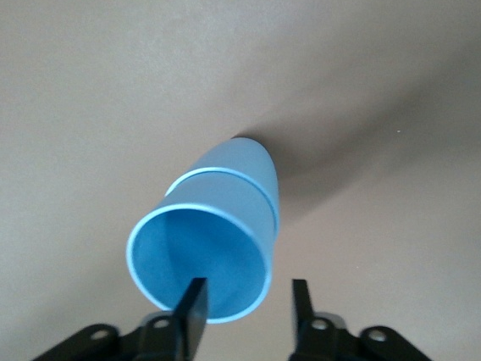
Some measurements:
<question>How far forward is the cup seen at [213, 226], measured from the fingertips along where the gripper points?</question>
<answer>7.1 cm</answer>
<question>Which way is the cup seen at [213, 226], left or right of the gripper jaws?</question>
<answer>Left</answer>
